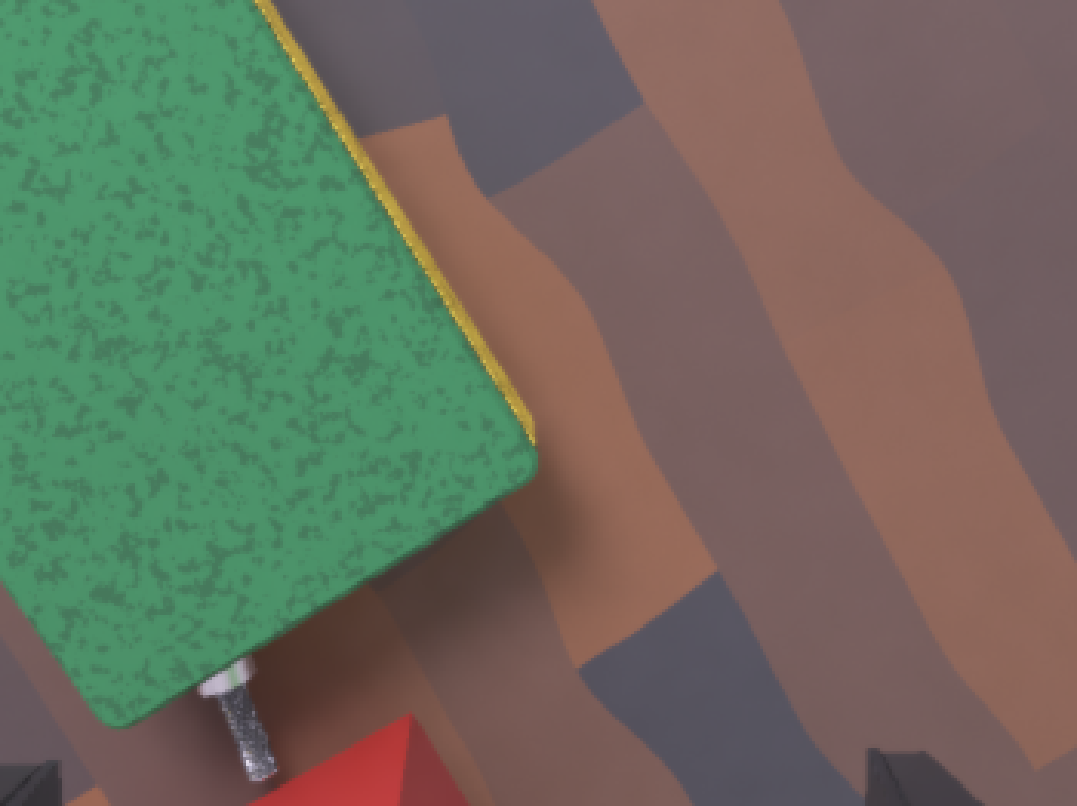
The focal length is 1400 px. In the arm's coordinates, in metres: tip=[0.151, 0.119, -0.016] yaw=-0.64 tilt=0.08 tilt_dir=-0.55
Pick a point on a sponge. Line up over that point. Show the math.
Sponge: pixel (103, 250)
Where the gripper would land: (474, 582)
Error right in the picture: about -0.049 m
Error up in the picture: about 0.059 m
Picture right, in the arm's axes = (cos(yaw), sin(yaw)) = (cos(-0.64), sin(-0.64)) = (0.802, -0.597)
Picture up, in the arm's axes = (-sin(yaw), cos(yaw)) = (0.597, 0.802)
Move = error right * picture right + error up * picture up = -0.049 * (0.802, -0.597) + 0.059 * (0.597, 0.802) = (-0.004, 0.077) m
Target = tip + move = (0.151, 0.119) + (-0.004, 0.077) = (0.147, 0.196) m
Distance to move = sqrt((-0.004)^2 + 0.077^2) = 0.077 m
Already lined up (within 0.02 m)? 0.077 >= 0.02, so no
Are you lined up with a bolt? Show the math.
Bolt: pixel (244, 718)
Where the gripper would land: (474, 582)
Error right in the picture: about -0.037 m
Error up in the picture: about -0.019 m
Picture right, in the arm's axes = (cos(yaw), sin(yaw)) = (cos(-0.64), sin(-0.64)) = (0.802, -0.597)
Picture up, in the arm's axes = (-sin(yaw), cos(yaw)) = (0.597, 0.802)
Move = error right * picture right + error up * picture up = -0.037 * (0.802, -0.597) + (-0.019) * (0.597, 0.802) = (-0.041, 0.007) m
Target = tip + move = (0.151, 0.119) + (-0.041, 0.007) = (0.110, 0.126) m
Distance to move = sqrt((-0.041)^2 + 0.007^2) = 0.042 m
Lined up (within 0.02 m)? 0.042 >= 0.02, so no
